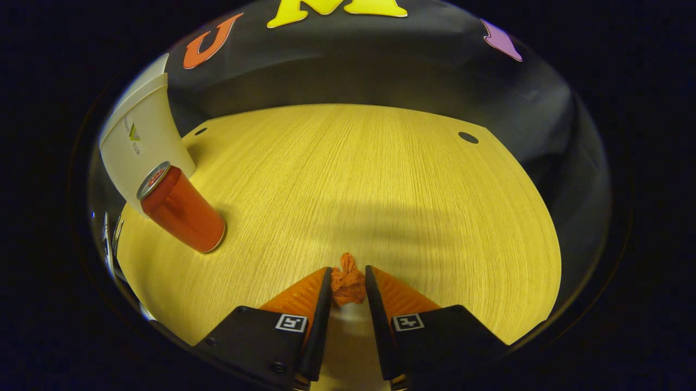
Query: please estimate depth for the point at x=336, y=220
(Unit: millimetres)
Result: Roughly 186 millimetres
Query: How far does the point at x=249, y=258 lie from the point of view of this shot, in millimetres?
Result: Roughly 152 millimetres
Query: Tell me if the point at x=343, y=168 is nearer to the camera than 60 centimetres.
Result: Yes
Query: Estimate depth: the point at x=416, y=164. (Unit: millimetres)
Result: Roughly 249 millimetres
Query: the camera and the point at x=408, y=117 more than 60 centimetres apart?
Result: No
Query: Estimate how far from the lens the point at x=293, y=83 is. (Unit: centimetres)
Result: Roughly 36.6 centimetres
